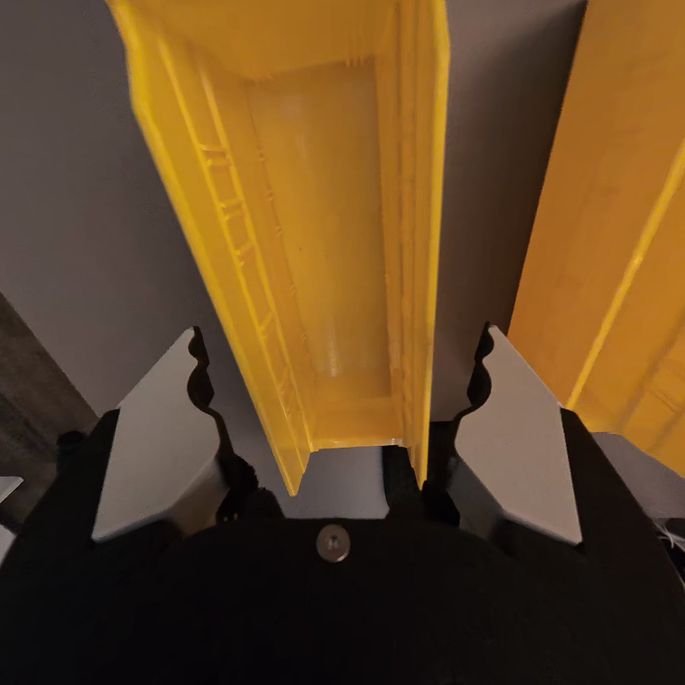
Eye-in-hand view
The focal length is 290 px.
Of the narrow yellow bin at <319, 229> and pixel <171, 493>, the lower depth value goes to pixel <171, 493>.
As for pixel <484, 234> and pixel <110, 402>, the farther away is pixel <110, 402>.
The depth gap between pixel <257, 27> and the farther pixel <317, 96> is 2.0in.
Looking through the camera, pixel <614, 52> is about 5.1in away.
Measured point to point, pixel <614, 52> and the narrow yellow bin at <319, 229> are 6.7in apart.
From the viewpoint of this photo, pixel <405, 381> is 8.4in away.
